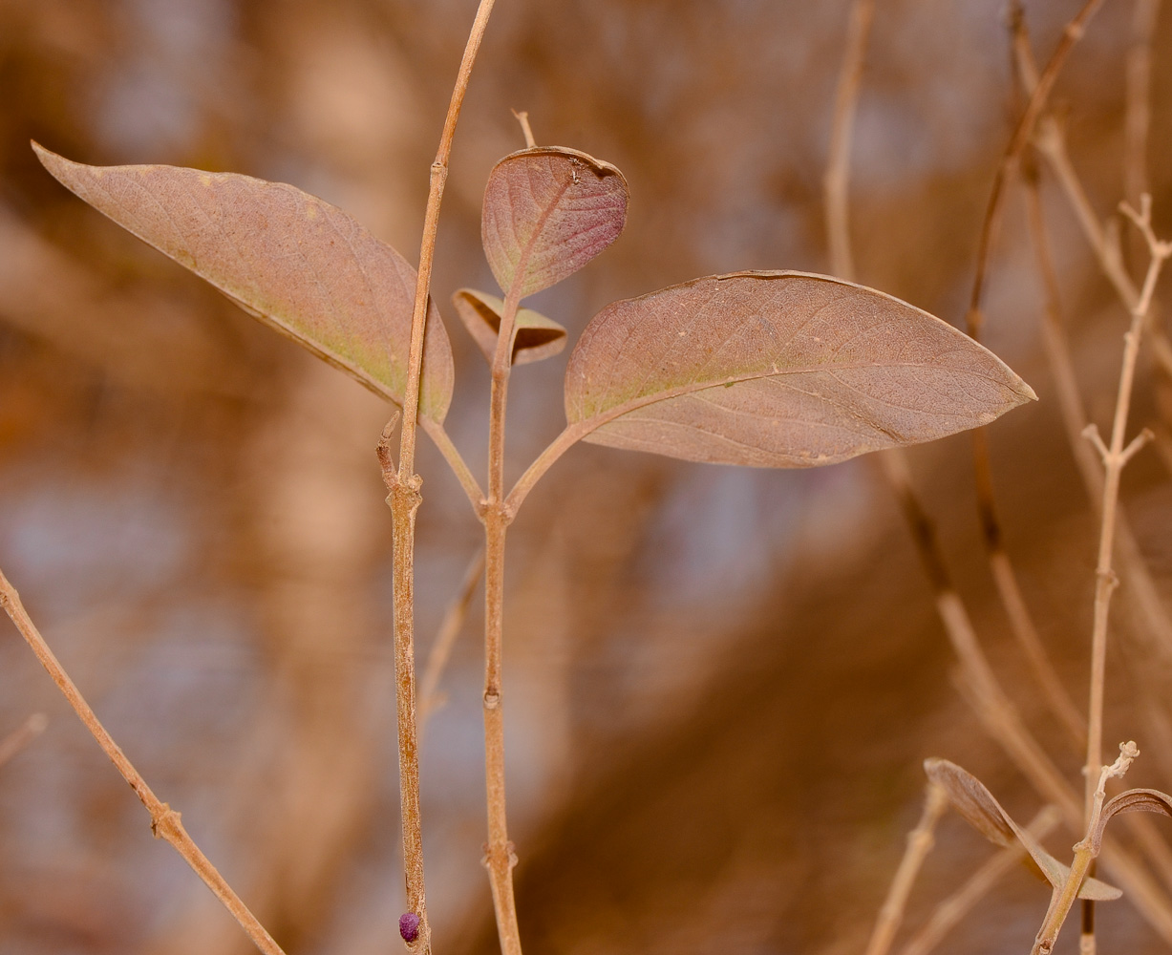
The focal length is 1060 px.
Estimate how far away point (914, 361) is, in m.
0.093
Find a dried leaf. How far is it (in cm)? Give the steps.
Pixel: (777, 374)
Edge pixels: (566, 371), (1027, 385)
Apparent span = sqrt((1027 - 566)^2 + (385 - 371)^2) = 461 px
Actual span: about 4.3 cm
Depth = focal length * actual span / apparent span = 1060 * 4.3 / 461 = 9.9 cm
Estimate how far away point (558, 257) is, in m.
0.098
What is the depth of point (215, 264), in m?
0.096
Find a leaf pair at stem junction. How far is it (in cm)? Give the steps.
Pixel: (625, 355)
Edge pixels: (41, 159), (1033, 397)
Apparent span = sqrt((1033 - 41)^2 + (397 - 159)^2) = 1020 px
Actual span: about 9.4 cm
Depth = focal length * actual span / apparent span = 1060 * 9.4 / 1020 = 9.8 cm
